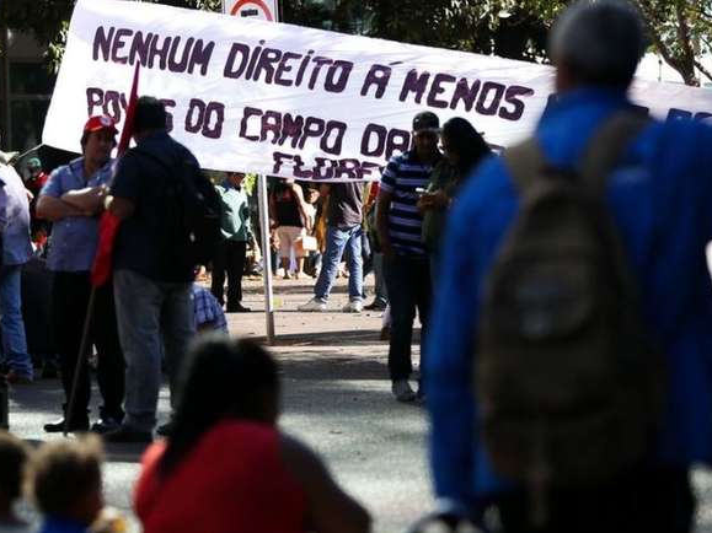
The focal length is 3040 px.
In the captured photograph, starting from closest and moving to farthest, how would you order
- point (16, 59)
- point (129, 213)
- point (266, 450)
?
point (266, 450) < point (129, 213) < point (16, 59)

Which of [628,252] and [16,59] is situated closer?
[628,252]

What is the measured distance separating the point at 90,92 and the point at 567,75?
16.1 metres

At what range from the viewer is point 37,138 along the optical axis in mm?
54718

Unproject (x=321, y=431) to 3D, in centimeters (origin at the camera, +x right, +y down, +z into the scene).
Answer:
(-18, 86, 1572)

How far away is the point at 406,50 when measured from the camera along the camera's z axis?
70.7ft

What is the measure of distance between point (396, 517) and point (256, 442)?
5.22m

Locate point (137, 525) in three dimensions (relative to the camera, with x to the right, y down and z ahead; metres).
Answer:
(-0.85, 1.01, 11.84)

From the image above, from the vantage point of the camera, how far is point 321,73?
2164 cm

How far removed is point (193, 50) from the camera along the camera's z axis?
22.1m

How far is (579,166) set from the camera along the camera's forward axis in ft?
18.6

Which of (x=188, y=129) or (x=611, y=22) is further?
(x=188, y=129)

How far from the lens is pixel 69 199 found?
50.7 ft

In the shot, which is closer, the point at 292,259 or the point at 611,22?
the point at 611,22

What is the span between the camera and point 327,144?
21.6 m

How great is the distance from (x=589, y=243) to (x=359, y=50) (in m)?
16.3

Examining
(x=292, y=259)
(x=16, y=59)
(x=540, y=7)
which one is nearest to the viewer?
(x=540, y=7)

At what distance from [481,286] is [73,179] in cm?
1011

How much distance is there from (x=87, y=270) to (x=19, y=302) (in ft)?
11.8

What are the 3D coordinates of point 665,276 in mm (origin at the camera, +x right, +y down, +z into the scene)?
(583, 20, 5715)

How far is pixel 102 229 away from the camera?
14.8 m

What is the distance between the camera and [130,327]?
14.6 meters

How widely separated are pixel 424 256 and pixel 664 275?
11.3 m
